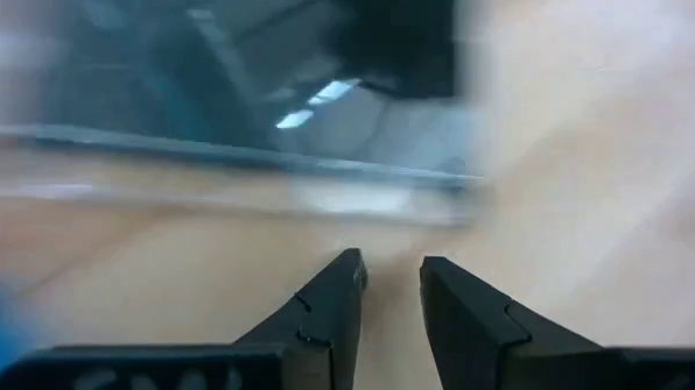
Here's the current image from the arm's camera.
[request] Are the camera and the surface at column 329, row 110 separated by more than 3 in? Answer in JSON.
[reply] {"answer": true}
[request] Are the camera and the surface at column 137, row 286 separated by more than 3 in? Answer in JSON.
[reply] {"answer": true}
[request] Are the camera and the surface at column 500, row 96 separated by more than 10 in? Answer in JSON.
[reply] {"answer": false}
